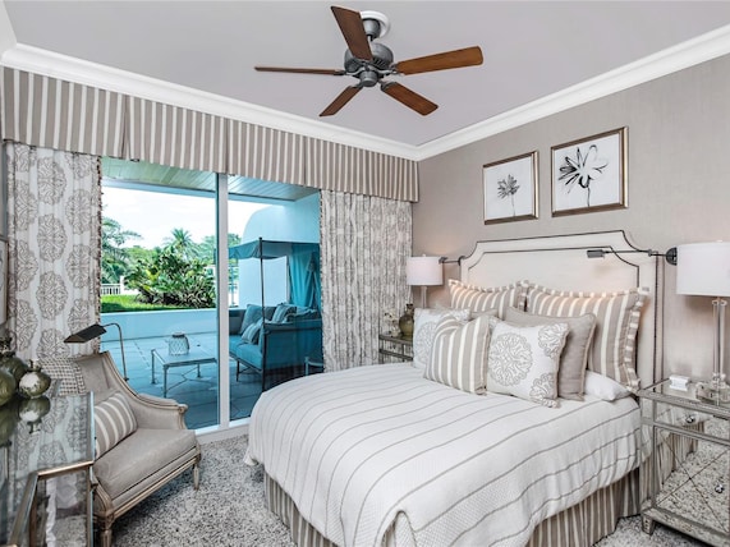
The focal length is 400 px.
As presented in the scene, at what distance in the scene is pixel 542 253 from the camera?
10.4 feet

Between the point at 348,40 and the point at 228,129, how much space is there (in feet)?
5.86

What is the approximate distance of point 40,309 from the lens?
2.53 metres

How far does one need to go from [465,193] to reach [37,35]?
3.28 meters

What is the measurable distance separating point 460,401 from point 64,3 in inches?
113

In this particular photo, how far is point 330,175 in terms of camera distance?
3757mm

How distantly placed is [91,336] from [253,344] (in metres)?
1.50

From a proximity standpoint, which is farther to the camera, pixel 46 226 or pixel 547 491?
pixel 46 226

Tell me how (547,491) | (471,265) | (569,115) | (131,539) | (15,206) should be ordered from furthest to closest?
(471,265) > (569,115) > (15,206) > (131,539) > (547,491)

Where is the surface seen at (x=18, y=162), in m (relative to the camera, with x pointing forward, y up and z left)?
(2.47, 0.68, 2.13)

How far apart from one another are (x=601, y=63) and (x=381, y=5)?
5.07ft

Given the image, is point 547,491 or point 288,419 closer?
point 547,491

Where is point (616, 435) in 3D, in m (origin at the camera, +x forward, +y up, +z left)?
(2.13, -0.86, -1.33)

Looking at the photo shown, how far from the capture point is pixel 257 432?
2349mm

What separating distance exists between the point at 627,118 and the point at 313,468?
2.91 meters

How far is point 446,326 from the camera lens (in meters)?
2.68

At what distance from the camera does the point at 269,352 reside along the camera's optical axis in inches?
146

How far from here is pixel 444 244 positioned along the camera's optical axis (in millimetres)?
4075

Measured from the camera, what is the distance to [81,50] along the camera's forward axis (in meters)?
2.42

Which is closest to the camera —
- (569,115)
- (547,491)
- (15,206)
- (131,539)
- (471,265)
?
(547,491)

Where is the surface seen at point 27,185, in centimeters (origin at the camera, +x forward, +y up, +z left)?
(250, 55, 211)

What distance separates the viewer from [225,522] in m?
2.21
